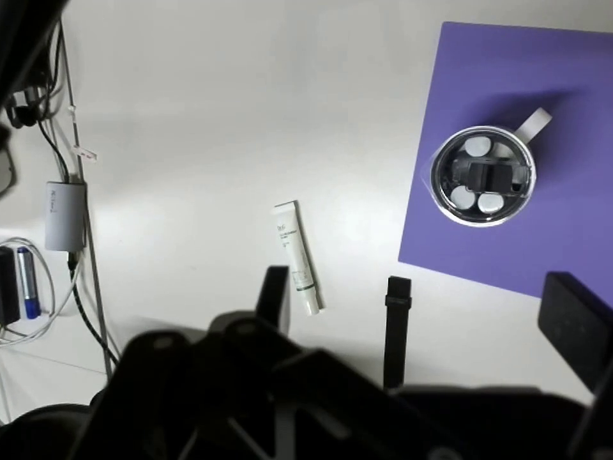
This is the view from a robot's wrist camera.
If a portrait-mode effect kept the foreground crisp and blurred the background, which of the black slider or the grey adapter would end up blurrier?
the grey adapter
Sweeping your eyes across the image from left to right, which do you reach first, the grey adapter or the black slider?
the grey adapter
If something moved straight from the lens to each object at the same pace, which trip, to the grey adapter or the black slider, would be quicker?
the black slider
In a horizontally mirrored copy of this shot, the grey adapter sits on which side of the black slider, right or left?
right
